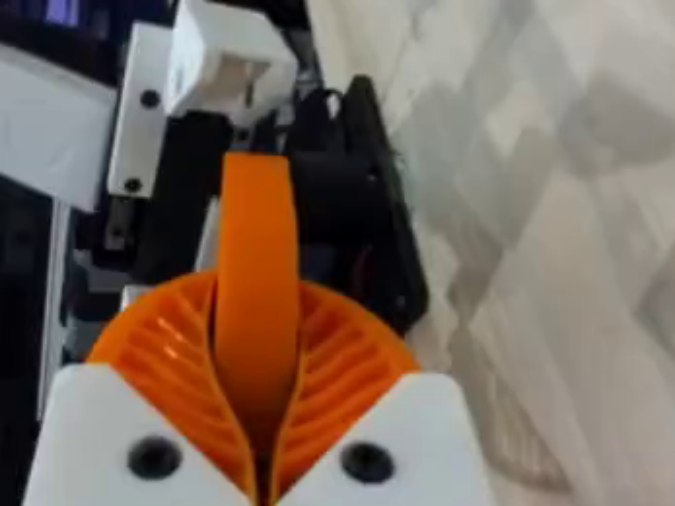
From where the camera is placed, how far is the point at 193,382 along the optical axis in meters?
0.159

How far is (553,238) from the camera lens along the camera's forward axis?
1.074 feet

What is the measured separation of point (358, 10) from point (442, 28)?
13.8cm

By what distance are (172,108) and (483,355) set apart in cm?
19.7

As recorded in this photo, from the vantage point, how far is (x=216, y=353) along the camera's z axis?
16.7 cm

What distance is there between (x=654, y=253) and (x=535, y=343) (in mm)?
75

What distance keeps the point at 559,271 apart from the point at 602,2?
111 mm

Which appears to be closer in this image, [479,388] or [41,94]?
[41,94]

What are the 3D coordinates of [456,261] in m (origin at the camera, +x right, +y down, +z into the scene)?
(0.063, 0.005, 0.400)

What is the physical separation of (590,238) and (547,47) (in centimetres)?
9.4

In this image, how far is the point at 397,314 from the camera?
43.5 cm

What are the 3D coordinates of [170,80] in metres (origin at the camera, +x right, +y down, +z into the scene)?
(-0.068, -0.070, 0.284)

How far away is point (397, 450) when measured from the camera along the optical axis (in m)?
0.136

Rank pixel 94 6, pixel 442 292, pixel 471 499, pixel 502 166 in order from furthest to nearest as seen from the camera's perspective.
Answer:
pixel 94 6 > pixel 442 292 > pixel 502 166 > pixel 471 499

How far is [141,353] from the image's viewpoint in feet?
0.528

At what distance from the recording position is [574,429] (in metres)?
0.307

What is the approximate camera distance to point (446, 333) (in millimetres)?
405

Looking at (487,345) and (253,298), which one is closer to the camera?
(253,298)

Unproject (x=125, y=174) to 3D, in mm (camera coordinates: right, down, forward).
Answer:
(-92, -34, 300)

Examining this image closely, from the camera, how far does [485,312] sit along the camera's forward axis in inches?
14.59

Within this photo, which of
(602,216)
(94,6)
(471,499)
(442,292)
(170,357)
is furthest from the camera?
(94,6)

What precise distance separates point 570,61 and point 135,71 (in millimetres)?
186
